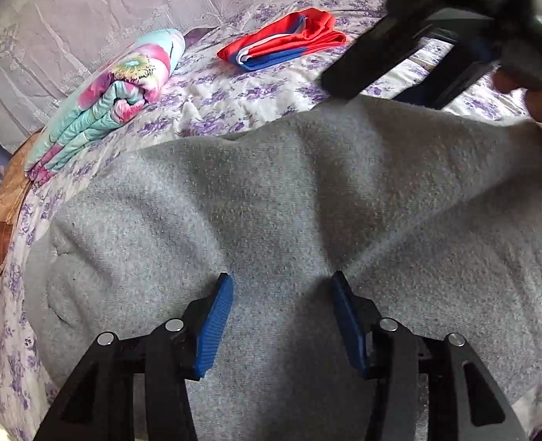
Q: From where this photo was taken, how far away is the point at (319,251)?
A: roughly 113 millimetres
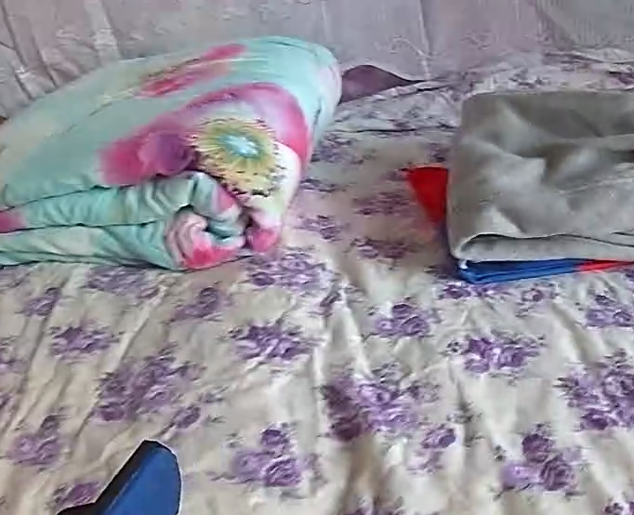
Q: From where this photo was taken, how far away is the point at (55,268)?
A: roughly 510 millimetres
